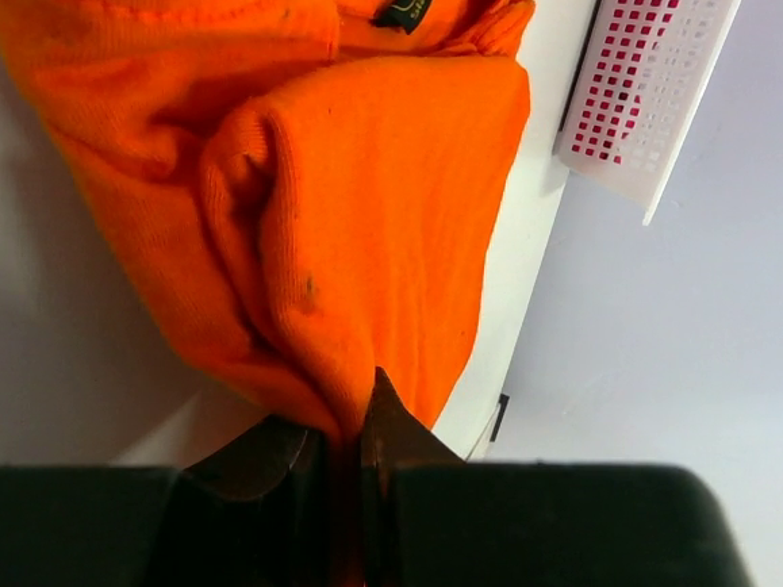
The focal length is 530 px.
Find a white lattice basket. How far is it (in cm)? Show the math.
Position in the image: (660, 34)
Endpoints: (585, 57), (698, 102)
Apparent size = sqrt((698 - 585)**2 + (102 - 57)**2) = 122 px
Actual size ~ 10.6 cm
Distance = focal length * actual size / apparent size = 530 * 10.6 / 122 = 46.0 cm
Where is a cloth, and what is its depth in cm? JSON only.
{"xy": [290, 164], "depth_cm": 9.7}
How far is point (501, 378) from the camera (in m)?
0.82
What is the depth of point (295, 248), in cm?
9.8
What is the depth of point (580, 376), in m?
0.83
